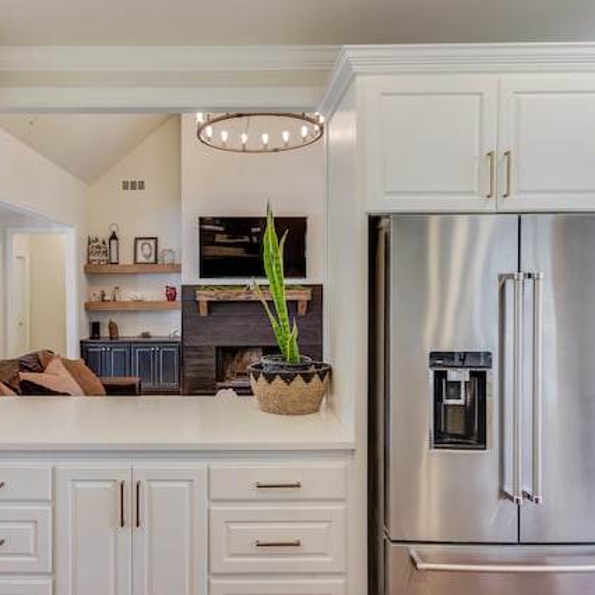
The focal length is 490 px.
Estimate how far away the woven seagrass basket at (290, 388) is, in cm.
208.2
